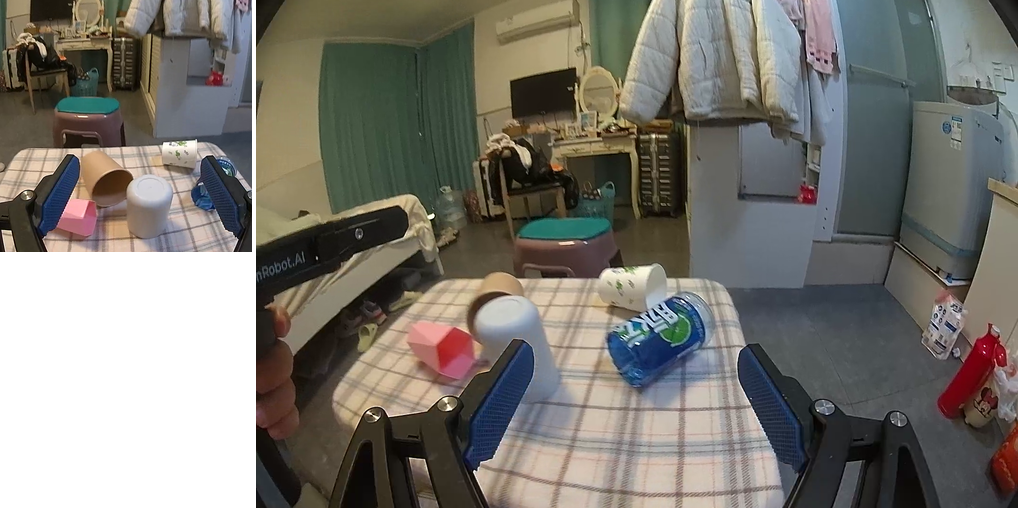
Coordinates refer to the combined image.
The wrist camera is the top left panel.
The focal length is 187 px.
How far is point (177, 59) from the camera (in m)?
1.230
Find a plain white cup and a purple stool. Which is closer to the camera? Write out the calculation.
Plain white cup: at (149, 205), depth ≈ 22.9 cm
Purple stool: at (87, 122), depth ≈ 78.9 cm
Compare the depths: 22.9 < 78.9
Answer: plain white cup
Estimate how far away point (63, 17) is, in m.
2.350
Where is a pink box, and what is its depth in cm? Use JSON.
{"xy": [78, 216], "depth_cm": 23.6}
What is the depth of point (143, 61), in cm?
230.7
